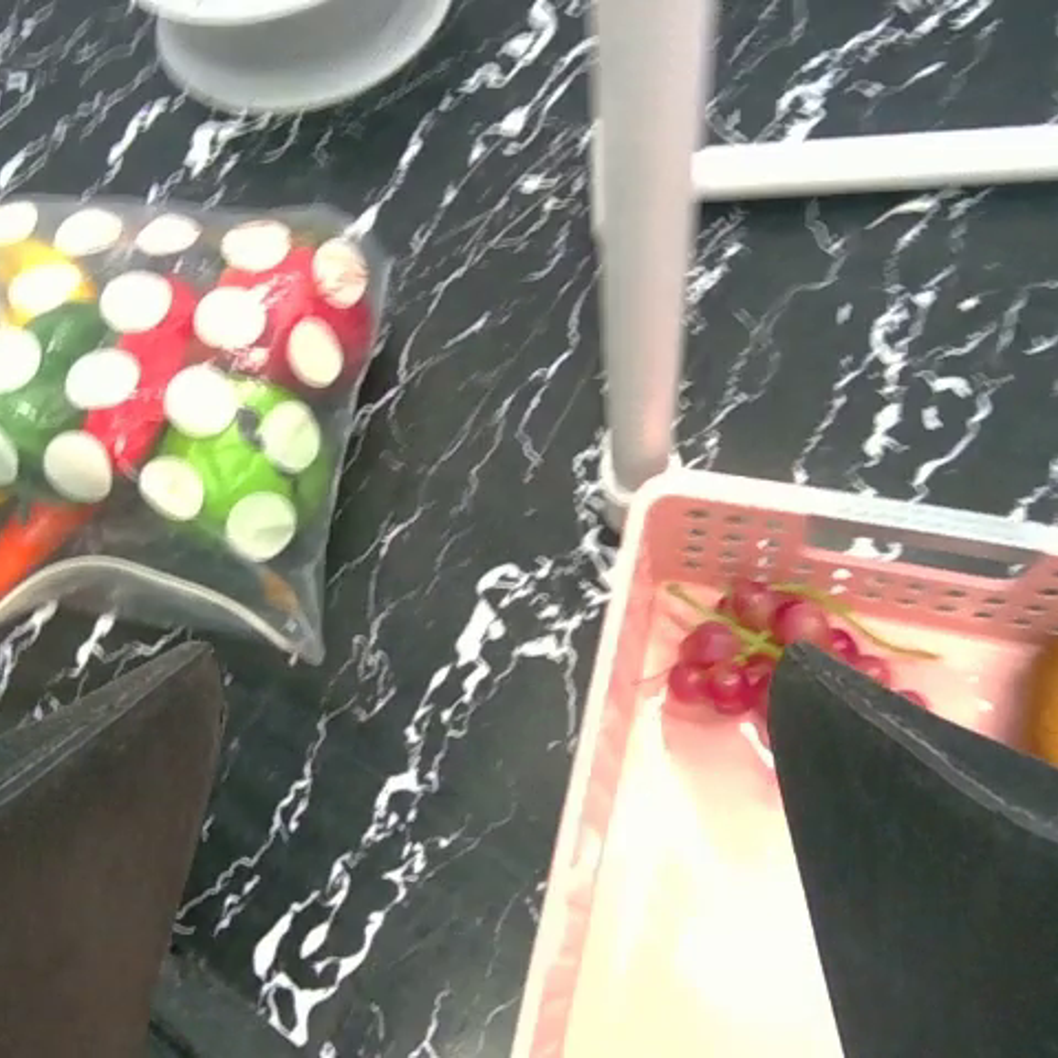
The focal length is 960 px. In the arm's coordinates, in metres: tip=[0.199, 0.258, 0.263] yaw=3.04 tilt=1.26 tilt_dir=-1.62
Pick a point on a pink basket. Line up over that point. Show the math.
Pink basket: at (675, 968)
Spot straight below the gripper: (582, 797)
Gap right in the image ~ 0.027 m
Gap up in the image ~ -0.055 m
Image right, in the arm's axes = (cos(yaw), sin(yaw)) = (cos(3.04), sin(3.04)) = (-0.995, 0.101)
Image up, in the arm's axes = (-sin(yaw), cos(yaw)) = (-0.101, -0.995)
Move = gap right * image right + gap up * image up = 0.027 * (-0.995, 0.101) + (-0.055) * (-0.101, -0.995) = (-0.021, 0.057) m
Goal = tip + move = (0.199, 0.258) + (-0.021, 0.057) = (0.178, 0.315) m
Length of the move = sqrt((-0.021)**2 + 0.057**2) = 0.061 m
Lined up already (within 0.02 m)? 0.061 >= 0.02, so no
